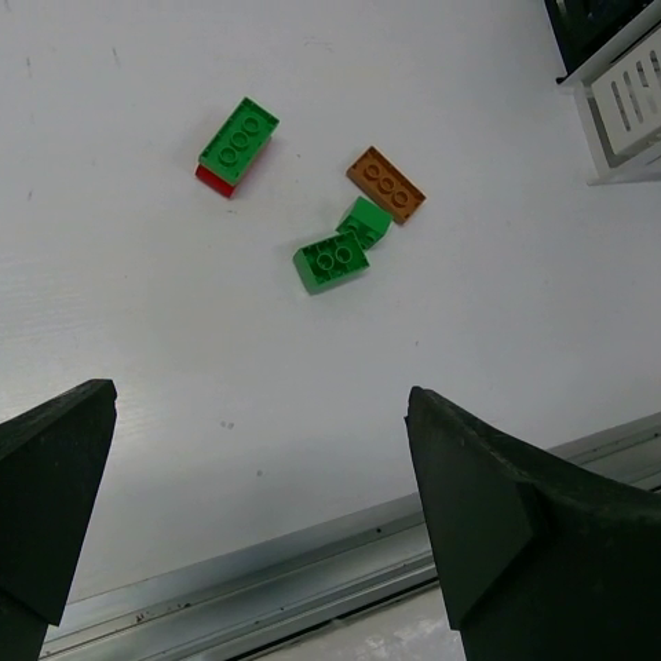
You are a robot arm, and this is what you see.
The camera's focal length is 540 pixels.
Seen from the camera, does reaching the green block at (x=229, y=154) from its right put the hand between the orange-brown brick at (x=372, y=172) and the green block at (x=229, y=154)?
yes

Is the green block at (x=229, y=154)'s center x pixel coordinate greater than the orange-brown brick at (x=372, y=172)'s?
no

